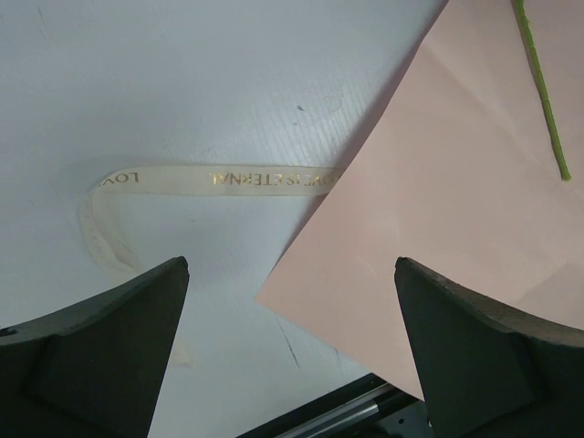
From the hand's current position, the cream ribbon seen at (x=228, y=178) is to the left.
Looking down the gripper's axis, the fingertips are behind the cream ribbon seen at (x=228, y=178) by 0.130 m.
